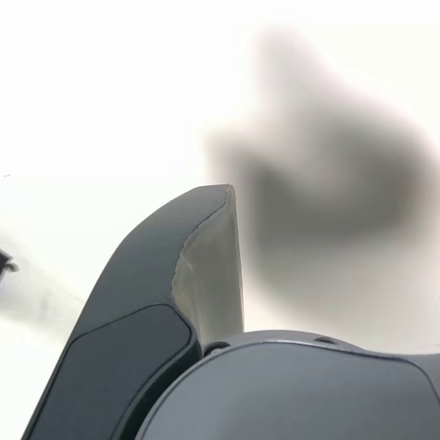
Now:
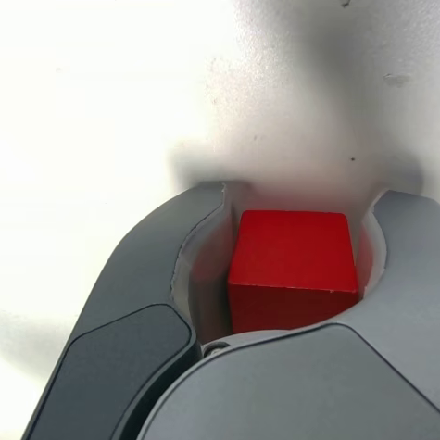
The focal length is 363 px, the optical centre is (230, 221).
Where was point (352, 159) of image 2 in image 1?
out of view
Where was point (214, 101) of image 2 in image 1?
out of view
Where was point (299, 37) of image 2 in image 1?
out of view
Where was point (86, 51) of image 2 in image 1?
out of view
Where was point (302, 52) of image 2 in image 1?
out of view
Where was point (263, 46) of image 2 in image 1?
out of view
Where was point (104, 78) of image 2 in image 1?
out of view
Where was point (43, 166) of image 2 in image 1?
out of view
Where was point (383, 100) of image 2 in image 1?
out of view
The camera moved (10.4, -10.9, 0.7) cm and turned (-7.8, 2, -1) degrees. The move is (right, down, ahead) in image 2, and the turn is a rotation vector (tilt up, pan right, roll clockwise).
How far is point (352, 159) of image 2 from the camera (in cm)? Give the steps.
In image 1: out of view, so can't triangulate
Depth ≈ 12.4 cm
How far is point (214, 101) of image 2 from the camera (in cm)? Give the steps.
In image 1: out of view, so can't triangulate
Depth ≈ 11.9 cm
